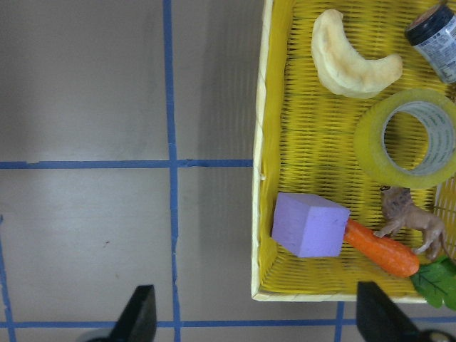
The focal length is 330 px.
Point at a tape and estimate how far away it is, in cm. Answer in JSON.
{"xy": [431, 107], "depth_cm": 37.0}
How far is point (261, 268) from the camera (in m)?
0.39
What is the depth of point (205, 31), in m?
0.40
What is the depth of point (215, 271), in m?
0.47
